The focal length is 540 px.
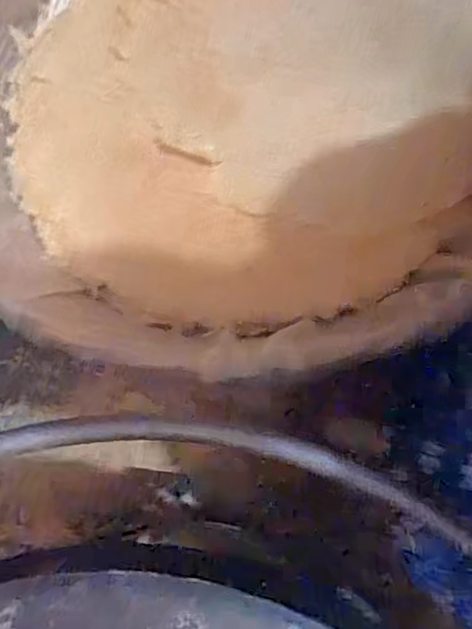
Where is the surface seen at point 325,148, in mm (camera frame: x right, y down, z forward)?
(120, -225, 696)

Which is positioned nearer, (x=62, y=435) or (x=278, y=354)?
(x=62, y=435)

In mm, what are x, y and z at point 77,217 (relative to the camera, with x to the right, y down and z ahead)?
(-196, -123, 662)

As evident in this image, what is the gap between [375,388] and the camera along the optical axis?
454mm

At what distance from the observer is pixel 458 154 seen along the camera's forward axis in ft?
2.135

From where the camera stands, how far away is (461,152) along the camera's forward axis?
2.135 feet

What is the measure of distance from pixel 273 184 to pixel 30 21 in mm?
437

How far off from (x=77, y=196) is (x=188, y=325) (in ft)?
0.733

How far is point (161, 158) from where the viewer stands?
0.671 meters

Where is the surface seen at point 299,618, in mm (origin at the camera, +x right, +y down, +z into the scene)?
(39, 179, 351)

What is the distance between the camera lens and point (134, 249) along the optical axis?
25.50 inches

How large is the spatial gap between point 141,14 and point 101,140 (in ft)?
0.672

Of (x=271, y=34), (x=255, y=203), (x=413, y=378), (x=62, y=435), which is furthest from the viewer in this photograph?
(x=271, y=34)

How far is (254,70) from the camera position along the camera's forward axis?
2.331 feet

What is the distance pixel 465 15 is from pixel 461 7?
12 mm

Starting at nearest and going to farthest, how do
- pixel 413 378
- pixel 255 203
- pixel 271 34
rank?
pixel 413 378, pixel 255 203, pixel 271 34

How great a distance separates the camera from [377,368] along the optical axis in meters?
0.459

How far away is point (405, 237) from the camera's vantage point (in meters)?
0.629

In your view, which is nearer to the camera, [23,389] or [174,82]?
[174,82]

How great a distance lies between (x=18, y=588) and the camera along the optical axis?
0.361 metres

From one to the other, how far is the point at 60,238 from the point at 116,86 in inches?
8.79

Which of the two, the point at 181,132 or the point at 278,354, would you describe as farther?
the point at 181,132

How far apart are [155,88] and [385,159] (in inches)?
12.56
